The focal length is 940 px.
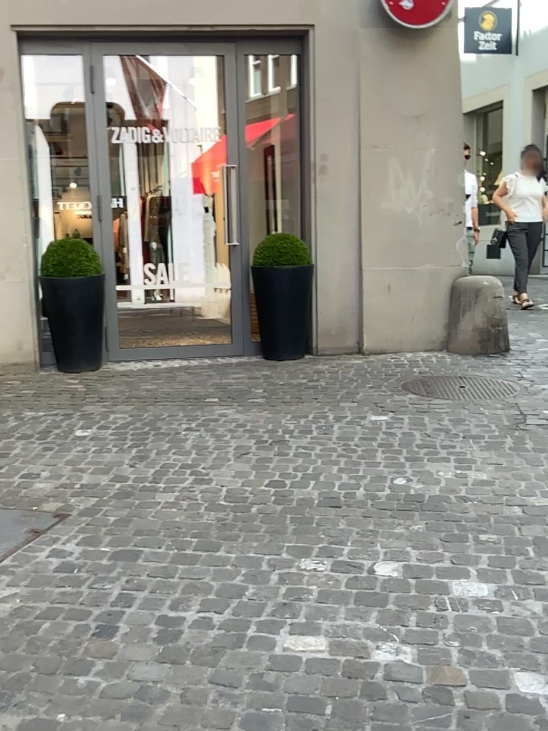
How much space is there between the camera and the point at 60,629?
2.78 m

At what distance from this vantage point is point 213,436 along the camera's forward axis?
472 centimetres

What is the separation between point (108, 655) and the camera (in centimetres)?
261

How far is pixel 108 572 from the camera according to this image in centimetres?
319

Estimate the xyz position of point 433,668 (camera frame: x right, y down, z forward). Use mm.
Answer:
(432, 823, 2519)

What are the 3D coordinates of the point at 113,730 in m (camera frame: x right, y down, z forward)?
(-0.40, 0.90, 2.25)

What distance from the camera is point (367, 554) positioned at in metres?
3.29

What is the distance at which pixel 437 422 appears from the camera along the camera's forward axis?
492cm

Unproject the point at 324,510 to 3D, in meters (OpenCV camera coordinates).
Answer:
(0.20, 0.58, 3.72)

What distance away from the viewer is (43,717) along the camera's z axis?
2.31 m

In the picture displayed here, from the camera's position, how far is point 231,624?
279cm

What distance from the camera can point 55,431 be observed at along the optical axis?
4.84 metres
